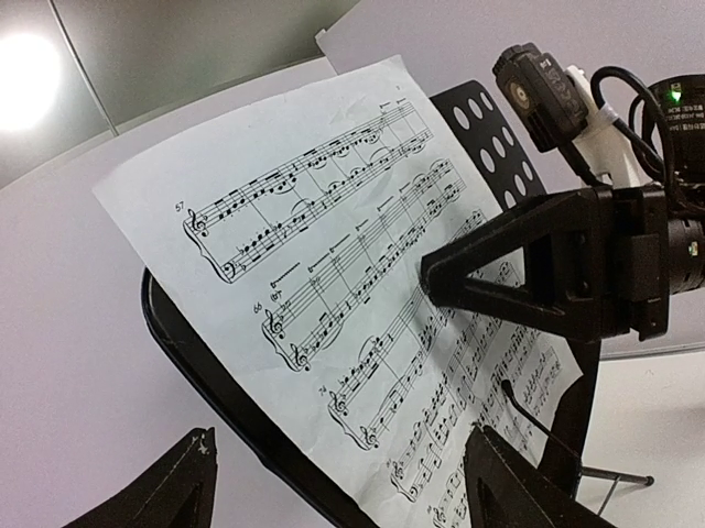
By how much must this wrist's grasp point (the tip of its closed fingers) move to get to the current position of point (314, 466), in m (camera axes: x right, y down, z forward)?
(-0.010, 0.025, 0.031)

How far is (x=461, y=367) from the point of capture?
197 millimetres

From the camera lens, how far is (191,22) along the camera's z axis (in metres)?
0.668

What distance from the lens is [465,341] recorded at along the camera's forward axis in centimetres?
20.6

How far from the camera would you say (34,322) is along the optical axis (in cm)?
37.5

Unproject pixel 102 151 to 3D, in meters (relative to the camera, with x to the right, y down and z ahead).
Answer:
(-0.364, -0.162, 0.478)

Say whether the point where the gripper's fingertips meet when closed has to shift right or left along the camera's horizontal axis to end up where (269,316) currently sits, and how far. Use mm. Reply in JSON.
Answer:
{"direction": "left", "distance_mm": 26}

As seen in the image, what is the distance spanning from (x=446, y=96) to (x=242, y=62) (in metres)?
0.621

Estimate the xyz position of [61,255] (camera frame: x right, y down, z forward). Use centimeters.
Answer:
(-38.5, -0.2, 41.7)

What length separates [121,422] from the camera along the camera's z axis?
41.6 centimetres

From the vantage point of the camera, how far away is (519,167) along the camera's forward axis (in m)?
0.344

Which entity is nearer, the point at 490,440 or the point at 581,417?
the point at 490,440

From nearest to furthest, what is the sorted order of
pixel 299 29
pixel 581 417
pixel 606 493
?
pixel 581 417, pixel 606 493, pixel 299 29

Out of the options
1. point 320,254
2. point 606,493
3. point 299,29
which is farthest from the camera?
point 299,29

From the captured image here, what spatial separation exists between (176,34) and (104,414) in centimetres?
72.0

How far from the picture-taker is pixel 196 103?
584mm

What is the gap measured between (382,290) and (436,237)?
0.193 feet

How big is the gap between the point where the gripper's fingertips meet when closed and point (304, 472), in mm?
40

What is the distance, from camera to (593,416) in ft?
2.034

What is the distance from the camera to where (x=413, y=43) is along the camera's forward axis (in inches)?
25.75

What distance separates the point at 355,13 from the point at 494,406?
0.778 meters

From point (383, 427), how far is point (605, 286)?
113 millimetres

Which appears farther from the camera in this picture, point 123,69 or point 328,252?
point 123,69

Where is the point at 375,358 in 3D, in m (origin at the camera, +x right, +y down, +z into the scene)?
(0.014, 0.044, 0.158)

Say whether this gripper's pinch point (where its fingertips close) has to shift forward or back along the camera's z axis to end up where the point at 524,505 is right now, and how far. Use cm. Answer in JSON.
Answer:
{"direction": "back", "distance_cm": 3.5}

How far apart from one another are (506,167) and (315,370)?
275 millimetres
